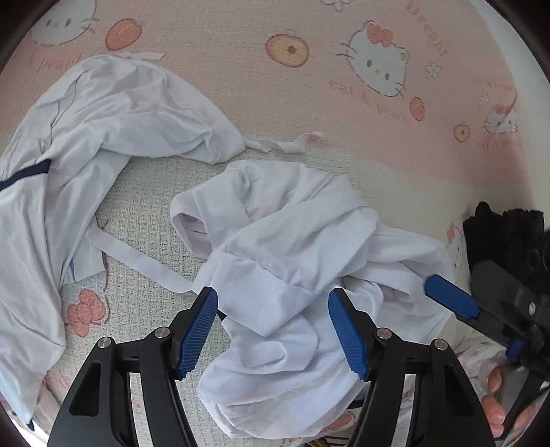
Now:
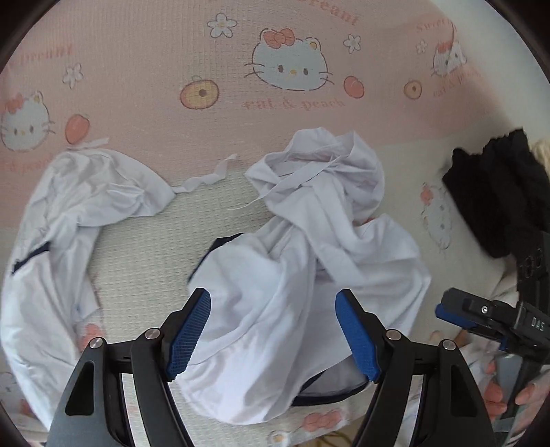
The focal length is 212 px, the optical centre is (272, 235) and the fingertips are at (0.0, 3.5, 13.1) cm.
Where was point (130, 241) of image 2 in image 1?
[171, 187]
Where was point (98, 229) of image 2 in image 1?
[126, 160]
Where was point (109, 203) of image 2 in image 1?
[159, 129]
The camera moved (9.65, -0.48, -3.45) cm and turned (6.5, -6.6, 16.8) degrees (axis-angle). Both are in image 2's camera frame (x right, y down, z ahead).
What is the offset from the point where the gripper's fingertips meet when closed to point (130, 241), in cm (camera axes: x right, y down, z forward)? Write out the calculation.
Same point in image 1: (171, 187)
Lens distortion: too large to triangulate
Depth ~ 21.4 cm
Right of the camera ~ -17.0 cm
Down from the camera ~ 0.7 cm
From the fingertips = (right, down, depth) - fingertips = (-17.0, 0.7, 21.4) - (0.0, 3.5, 13.1) = (-17.0, -2.8, 8.3) cm
Would the fingertips close on that exact spot? no
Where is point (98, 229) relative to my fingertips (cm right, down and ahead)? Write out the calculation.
Same point in image 1: (126, 160)
Lens distortion: too large to triangulate
Depth ~ 19.7 cm
Right of the camera ~ -21.5 cm
Down from the camera ~ -0.6 cm
From the fingertips = (right, down, depth) - fingertips = (-21.5, -0.6, 19.7) - (0.0, 3.5, 13.1) = (-21.5, -4.1, 6.6) cm
Would the fingertips close on that exact spot? no
